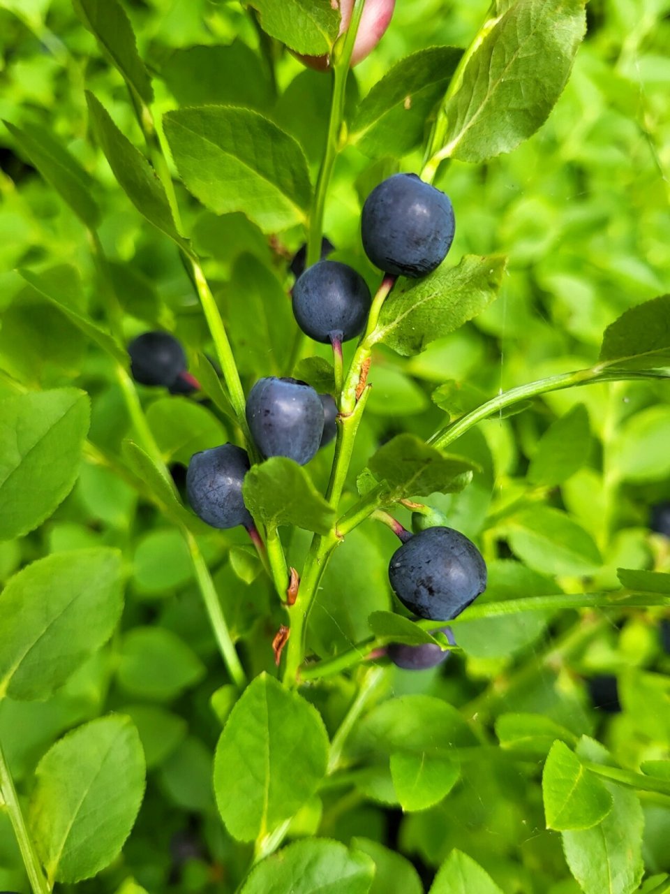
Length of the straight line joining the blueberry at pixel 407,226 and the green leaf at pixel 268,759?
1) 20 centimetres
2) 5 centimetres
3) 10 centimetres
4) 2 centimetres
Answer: 2
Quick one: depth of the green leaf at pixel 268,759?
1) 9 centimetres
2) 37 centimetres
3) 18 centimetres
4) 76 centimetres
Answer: 1
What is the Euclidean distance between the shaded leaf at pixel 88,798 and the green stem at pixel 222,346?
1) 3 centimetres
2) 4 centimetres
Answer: 2
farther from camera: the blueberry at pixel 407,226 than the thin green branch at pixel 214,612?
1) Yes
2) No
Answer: 2
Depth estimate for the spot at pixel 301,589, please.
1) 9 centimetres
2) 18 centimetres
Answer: 1
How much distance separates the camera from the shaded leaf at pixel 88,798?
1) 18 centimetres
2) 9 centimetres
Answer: 2
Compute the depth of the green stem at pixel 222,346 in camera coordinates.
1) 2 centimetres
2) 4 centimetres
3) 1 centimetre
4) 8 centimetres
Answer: 4
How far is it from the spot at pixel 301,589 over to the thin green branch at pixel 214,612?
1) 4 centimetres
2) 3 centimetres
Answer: 2
